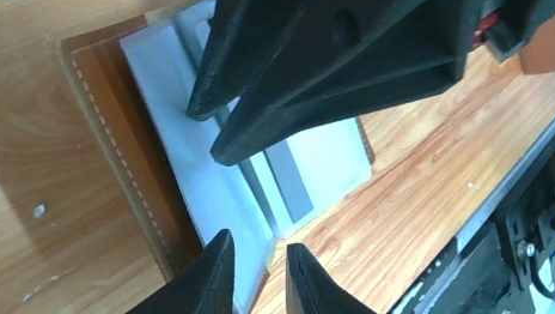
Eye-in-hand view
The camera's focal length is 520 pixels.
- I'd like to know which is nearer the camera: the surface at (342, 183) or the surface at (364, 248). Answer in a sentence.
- Checking the surface at (342, 183) against the surface at (364, 248), the one with less depth is the surface at (342, 183).
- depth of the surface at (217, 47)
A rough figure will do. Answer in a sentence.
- From the viewpoint of this photo, the surface at (217, 47) is 0.15 meters away.
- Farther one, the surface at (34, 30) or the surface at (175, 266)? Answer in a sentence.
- Of the surface at (34, 30) and the surface at (175, 266), the more distant from the viewpoint is the surface at (34, 30).
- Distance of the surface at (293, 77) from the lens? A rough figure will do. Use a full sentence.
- The distance between the camera and the surface at (293, 77) comes out to 0.13 meters.
